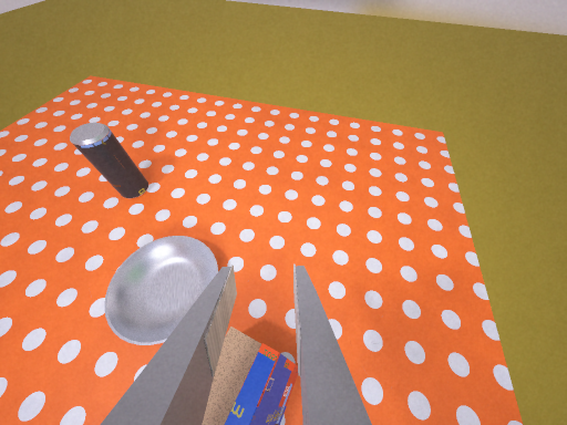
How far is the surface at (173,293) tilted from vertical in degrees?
90
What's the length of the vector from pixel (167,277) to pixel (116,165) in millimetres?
205
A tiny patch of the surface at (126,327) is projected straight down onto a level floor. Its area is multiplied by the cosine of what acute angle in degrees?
50
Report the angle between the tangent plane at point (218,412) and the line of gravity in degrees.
90
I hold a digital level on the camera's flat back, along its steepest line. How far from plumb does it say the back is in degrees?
56
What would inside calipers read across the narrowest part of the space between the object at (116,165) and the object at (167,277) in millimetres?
133
